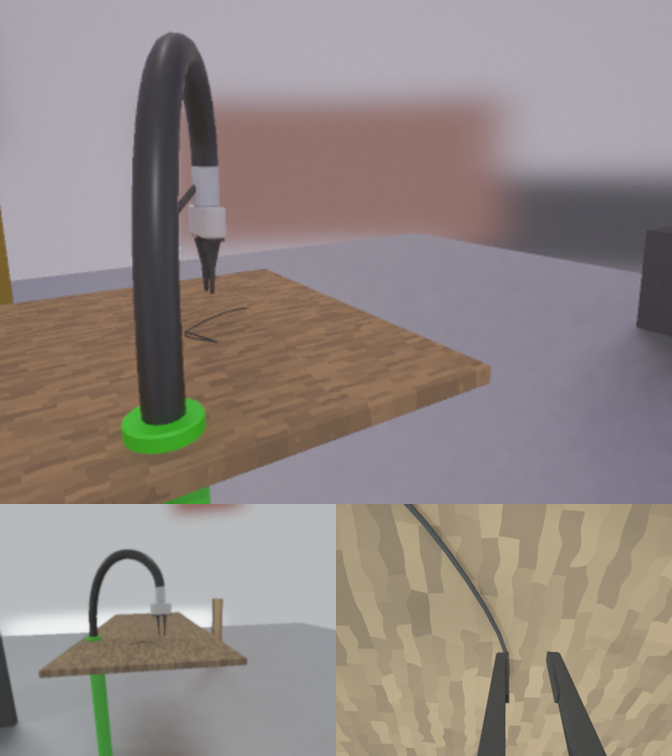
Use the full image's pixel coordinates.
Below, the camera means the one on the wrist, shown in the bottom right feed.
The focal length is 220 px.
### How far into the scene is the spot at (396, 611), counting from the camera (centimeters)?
15.2

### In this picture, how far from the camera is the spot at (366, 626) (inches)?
6.2

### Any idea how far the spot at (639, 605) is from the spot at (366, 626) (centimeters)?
19.1

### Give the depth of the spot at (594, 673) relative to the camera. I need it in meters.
0.185

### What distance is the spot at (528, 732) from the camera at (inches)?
9.2

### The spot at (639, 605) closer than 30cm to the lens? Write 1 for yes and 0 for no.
1

